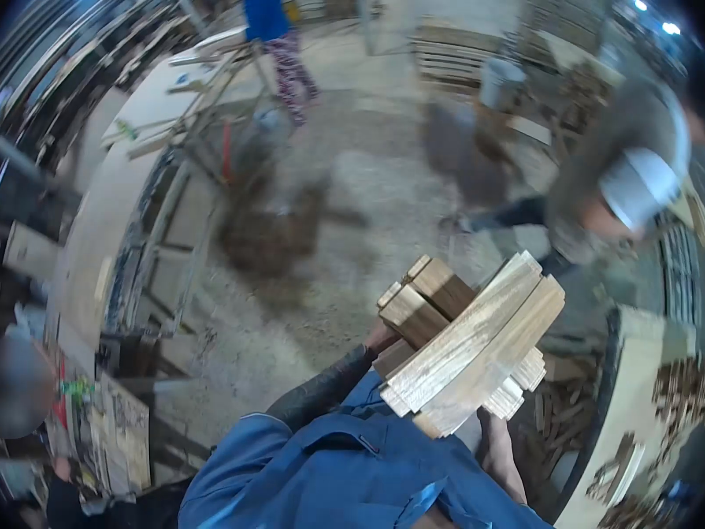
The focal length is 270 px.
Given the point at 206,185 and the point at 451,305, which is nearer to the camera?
the point at 451,305

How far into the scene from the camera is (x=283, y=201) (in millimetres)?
1902

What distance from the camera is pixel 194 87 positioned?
4.172ft

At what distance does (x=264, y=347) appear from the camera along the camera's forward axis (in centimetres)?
155.0

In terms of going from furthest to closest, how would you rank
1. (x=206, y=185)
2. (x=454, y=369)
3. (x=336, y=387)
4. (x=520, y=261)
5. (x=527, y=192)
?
(x=206, y=185) → (x=527, y=192) → (x=336, y=387) → (x=520, y=261) → (x=454, y=369)

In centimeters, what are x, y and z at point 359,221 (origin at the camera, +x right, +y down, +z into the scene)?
(4.7, -28.6, 177.2)

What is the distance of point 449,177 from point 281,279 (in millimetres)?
1314

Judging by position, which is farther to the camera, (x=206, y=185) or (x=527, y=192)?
(x=206, y=185)

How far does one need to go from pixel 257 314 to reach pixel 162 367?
919mm

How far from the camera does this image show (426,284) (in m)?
0.327

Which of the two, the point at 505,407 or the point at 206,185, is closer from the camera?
the point at 505,407

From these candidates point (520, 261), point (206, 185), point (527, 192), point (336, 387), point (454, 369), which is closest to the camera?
point (454, 369)

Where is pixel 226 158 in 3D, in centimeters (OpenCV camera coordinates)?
(-103.6, -86.9, 192.6)

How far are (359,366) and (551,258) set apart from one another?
92.1cm

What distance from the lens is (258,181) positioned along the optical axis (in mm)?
1926

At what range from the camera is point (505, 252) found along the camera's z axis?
145.5 centimetres

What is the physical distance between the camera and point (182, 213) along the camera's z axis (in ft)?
5.642

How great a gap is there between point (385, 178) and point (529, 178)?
1084 mm

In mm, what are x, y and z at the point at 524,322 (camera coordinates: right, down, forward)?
(195, 65, 257)

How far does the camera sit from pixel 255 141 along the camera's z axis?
2.021 meters

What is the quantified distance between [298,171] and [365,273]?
1002mm

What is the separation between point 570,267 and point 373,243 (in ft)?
3.747

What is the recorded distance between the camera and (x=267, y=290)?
64.59 inches
